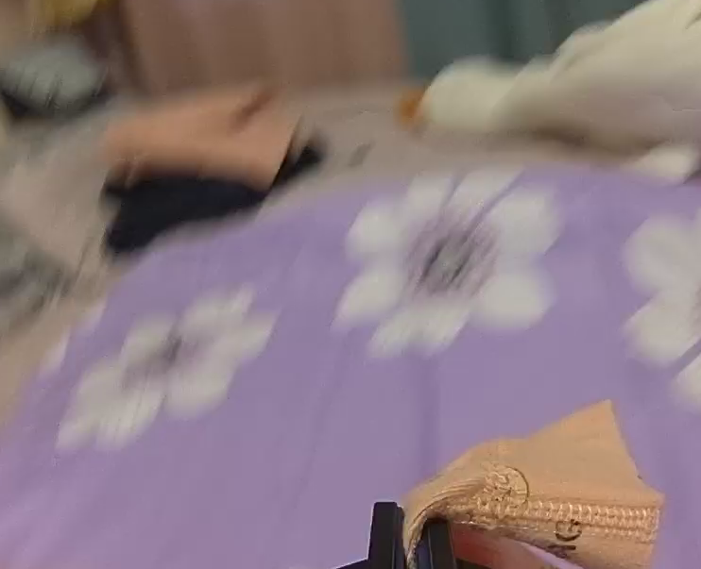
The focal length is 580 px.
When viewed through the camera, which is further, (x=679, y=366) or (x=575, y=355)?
(x=575, y=355)

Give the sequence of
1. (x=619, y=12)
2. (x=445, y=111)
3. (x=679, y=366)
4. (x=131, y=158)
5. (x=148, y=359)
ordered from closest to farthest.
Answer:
(x=679, y=366) < (x=148, y=359) < (x=131, y=158) < (x=445, y=111) < (x=619, y=12)

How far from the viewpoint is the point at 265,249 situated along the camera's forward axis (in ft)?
2.329

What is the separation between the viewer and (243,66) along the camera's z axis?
148.3 centimetres

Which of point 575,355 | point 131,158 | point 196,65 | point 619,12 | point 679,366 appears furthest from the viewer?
point 196,65

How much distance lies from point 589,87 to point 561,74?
2.16 inches

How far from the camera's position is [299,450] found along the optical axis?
41.8 cm

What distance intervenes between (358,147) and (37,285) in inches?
22.76

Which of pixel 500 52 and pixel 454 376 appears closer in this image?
pixel 454 376

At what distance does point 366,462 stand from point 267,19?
1.323 meters

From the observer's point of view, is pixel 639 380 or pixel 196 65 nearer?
pixel 639 380

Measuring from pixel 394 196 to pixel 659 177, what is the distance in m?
0.284

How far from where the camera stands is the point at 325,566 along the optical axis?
0.315 m

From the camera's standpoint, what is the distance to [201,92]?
1.554m

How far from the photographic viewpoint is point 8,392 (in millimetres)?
654

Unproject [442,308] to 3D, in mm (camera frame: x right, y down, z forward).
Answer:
(86, 22, 544)

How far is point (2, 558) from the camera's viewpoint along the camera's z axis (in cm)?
38.1

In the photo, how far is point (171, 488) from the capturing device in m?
0.417

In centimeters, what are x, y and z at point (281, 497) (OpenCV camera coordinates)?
(-4.9, 14.4, 37.8)

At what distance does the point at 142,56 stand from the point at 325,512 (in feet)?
5.139

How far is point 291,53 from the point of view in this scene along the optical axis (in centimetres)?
143.0

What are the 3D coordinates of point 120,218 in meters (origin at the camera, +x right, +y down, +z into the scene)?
(-0.337, -0.104, 0.810)

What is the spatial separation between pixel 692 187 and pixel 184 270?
2.000 feet
